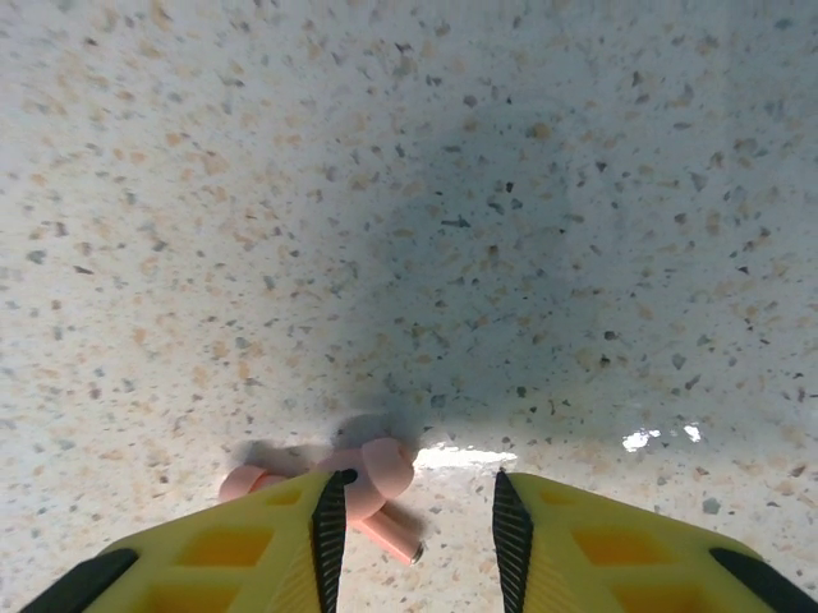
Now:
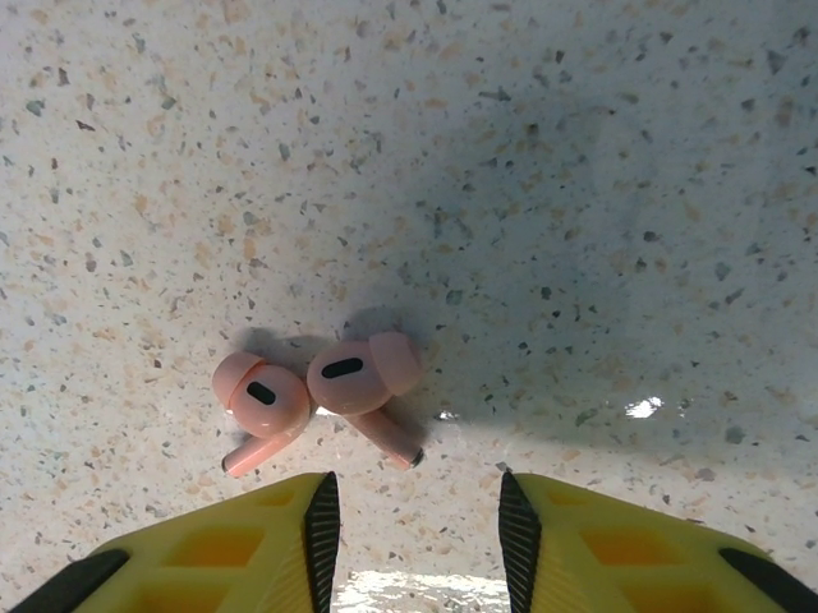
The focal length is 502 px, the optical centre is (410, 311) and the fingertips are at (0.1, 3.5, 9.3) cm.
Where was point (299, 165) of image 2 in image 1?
[284, 293]
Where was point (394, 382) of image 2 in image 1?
[388, 486]
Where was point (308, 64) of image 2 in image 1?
[284, 206]
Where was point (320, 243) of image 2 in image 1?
[309, 361]
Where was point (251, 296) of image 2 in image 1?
[248, 412]
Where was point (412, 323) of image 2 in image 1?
[401, 427]
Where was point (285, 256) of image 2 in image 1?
[278, 374]
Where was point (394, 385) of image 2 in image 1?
[389, 489]
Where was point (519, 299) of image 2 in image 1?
[498, 399]
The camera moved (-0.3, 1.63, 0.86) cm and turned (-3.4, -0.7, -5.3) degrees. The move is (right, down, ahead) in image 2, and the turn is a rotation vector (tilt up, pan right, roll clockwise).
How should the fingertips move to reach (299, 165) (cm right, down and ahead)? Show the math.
Same point in image 1: (284, 293)
Lens distortion: small
With the camera's turn undone = (284, 293) rotated by (3.4, 0.7, 5.3) degrees = (294, 252)
Disparity in y = 252 - 165 = 87 px
Pixels from centre = 252 - 311 = -59 px
Depth = (focal length * move down - pixels from centre * move ahead) / disparity = (502 * 1.63 - (-59) * 0.86) / 87 = (818.26 - (-50.74)) / 87 = 869 / 87 = 10.0 cm
Right of the camera = (x - centre x) * depth / focal length = (299 - 410) * 10.0 / 502 = -2.2 cm
Down from the camera = (y - centre y) * depth / focal length = (165 - 311) * 10.0 / 502 = -2.9 cm
From the fingertips = (right, down, depth) - fingertips = (-2.2, -2.9, 10.0) - (0.1, 3.5, 9.3) = (-2.3, -6.4, 0.7) cm
Between the fingers? no
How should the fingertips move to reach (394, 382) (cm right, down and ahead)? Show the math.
Same point in image 1: (388, 486)
Lens distortion: small
With the camera's turn undone = (388, 486) rotated by (3.4, 0.7, 5.3) degrees = (380, 451)
Disparity in y = 451 - 382 = 69 px
Pixels from centre = 451 - 311 = 140 px
Depth = (focal length * move down - pixels from centre * move ahead) / disparity = (502 * 1.63 - 140 * 0.86) / 69 = (818.26 - 120.4) / 69 = 697.86 / 69 = 10.1 cm
Right of the camera = (x - centre x) * depth / focal length = (394 - 410) * 10.1 / 502 = -0.3 cm
Down from the camera = (y - centre y) * depth / focal length = (382 - 311) * 10.1 / 502 = 1.4 cm
From the fingertips = (right, down, depth) - fingertips = (-0.3, 1.4, 10.1) - (0.1, 3.5, 9.3) = (-0.4, -2.1, 0.8) cm
Between the fingers? no
